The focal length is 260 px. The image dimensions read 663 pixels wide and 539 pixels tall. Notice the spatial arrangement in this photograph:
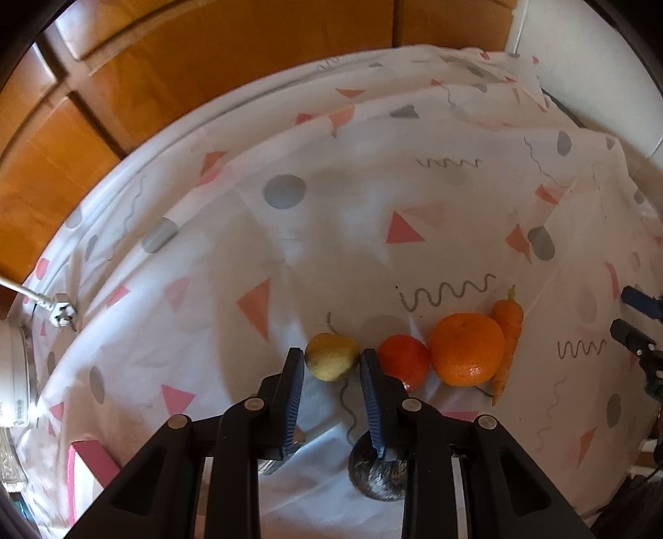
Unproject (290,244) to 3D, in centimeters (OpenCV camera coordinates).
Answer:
(-2.5, -2.8, 16.0)

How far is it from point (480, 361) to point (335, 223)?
0.120 m

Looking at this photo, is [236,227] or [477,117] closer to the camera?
[236,227]

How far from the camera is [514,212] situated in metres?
0.161

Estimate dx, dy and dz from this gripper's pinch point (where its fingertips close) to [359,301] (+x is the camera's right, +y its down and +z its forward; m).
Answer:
(0.018, -0.028, 0.016)

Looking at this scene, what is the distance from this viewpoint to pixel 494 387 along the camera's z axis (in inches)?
4.60

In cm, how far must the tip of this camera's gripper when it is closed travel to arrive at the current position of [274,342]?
3.3

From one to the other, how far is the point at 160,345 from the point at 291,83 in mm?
285

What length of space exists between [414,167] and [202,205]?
0.538 ft

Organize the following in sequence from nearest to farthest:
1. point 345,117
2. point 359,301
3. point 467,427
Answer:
point 467,427, point 359,301, point 345,117

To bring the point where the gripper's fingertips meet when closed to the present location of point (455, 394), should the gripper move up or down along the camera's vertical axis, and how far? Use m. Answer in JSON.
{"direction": "down", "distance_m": 0.025}

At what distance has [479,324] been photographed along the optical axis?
106mm

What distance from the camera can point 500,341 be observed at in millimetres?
106

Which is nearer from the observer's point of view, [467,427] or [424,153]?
[467,427]

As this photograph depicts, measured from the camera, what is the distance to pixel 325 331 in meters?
0.142

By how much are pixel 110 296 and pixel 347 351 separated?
0.584ft

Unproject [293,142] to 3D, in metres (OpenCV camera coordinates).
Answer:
(-0.027, -0.109, 0.167)

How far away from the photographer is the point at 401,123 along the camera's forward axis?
0.606 feet

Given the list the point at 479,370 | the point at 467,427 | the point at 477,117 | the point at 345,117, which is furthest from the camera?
the point at 477,117

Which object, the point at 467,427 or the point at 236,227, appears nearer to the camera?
the point at 467,427

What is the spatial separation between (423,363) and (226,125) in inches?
10.05

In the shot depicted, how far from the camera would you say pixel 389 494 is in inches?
3.47

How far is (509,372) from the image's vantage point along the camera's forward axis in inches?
4.86

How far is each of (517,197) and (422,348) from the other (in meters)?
0.167

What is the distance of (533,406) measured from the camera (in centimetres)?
11.3

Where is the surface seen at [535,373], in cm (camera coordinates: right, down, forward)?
(13.7, 5.6, 12.0)

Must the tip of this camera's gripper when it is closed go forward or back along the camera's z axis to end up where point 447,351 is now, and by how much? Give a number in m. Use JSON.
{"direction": "back", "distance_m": 0.024}
